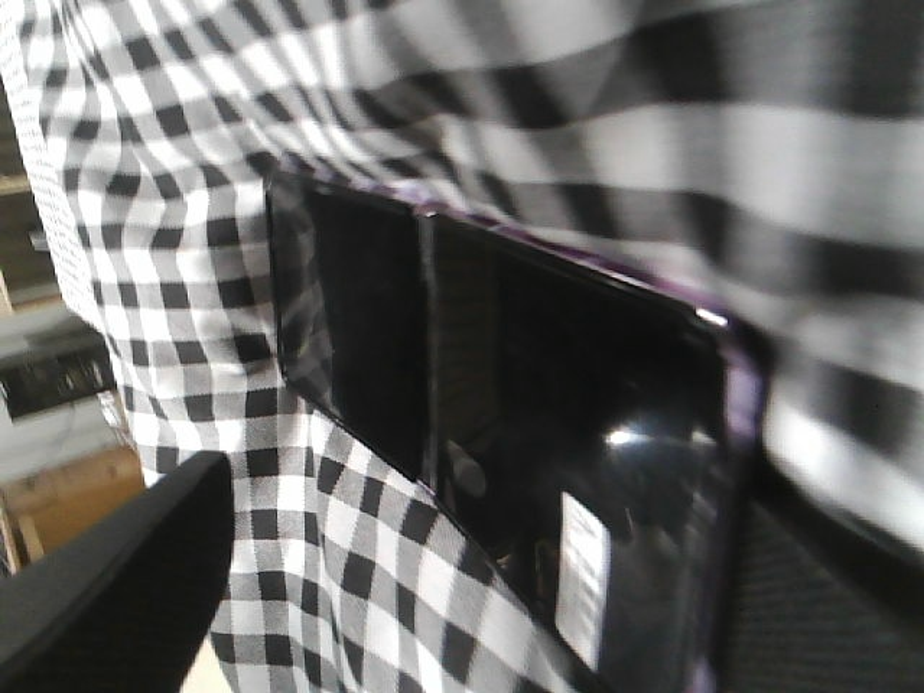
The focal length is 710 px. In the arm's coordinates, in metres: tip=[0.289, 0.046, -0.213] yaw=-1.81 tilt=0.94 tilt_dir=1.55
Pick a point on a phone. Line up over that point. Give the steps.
Phone: at (578, 419)
Where the gripper would land: (548, 457)
Gap right in the image ≈ 0.004 m
Gap up in the image ≈ 0.011 m
Image right, in the arm's axes = (cos(yaw), sin(yaw)) = (cos(-1.81), sin(-1.81)) = (-0.237, -0.972)
Image up, in the arm's axes = (-sin(yaw), cos(yaw)) = (0.972, -0.237)
Move = gap right × image right + gap up × image up = 0.004 × (-0.237, -0.972) + 0.011 × (0.972, -0.237) = (0.010, -0.006) m
New position = tip + move = (0.289, 0.046) + (0.010, -0.006) = (0.299, 0.040) m
Distance to move = √(0.010² + (-0.006)²) = 0.012 m
Lined up before moving (within 0.02 m)? 0.012 < 0.02, so yes
